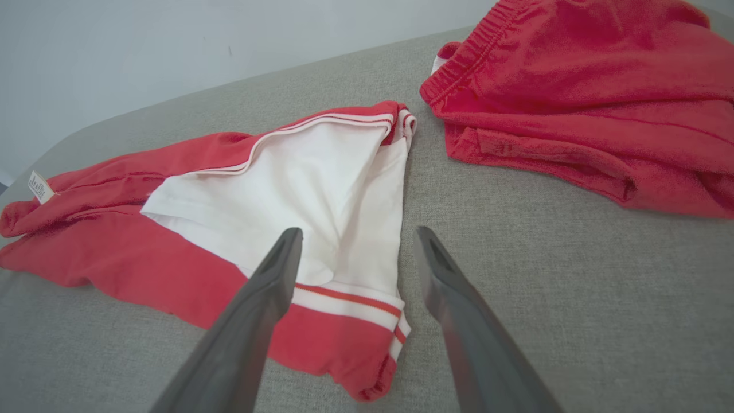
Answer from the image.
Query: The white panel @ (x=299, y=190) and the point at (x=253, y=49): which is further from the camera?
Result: point at (x=253, y=49)
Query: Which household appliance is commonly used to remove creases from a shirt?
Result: A clothes iron
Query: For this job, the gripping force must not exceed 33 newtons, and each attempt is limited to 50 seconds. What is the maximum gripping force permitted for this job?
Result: The maximum permitted gripping force is 33 newtons.
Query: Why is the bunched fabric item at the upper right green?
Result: It is red, not green.
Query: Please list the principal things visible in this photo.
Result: Two fabric items, grey surface, pale background, gripper fingers
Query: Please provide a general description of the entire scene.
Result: Two red fabric items, one of which has white sections and striped trim, rest on a grey, textured surface. A pale, plain background is visible at the top, and two dark gripper fingers extend into view from the bottom.
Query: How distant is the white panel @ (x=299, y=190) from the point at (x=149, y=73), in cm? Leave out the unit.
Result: 62.7
